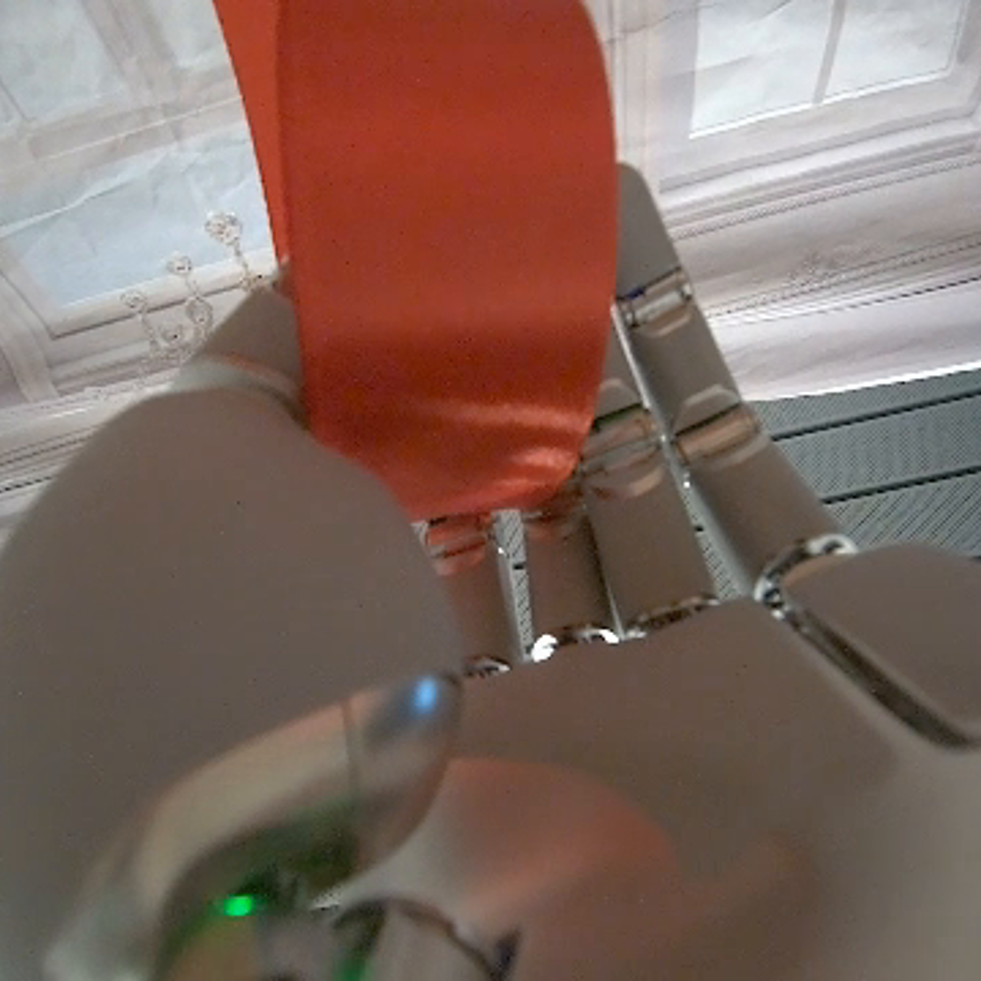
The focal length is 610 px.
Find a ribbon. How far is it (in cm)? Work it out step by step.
Location: (437, 249)
Edge pixels: (285, 270), (614, 204)
Size in the image = sqrt((614 - 285)**2 + (270 - 204)**2) = 336 px
True size ~ 4.2 cm
Distance from the camera = focal length * true size / size in the image = 610 * 4.2 / 336 = 7.6 cm
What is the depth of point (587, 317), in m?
0.081
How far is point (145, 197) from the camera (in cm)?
46.3
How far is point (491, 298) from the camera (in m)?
0.077
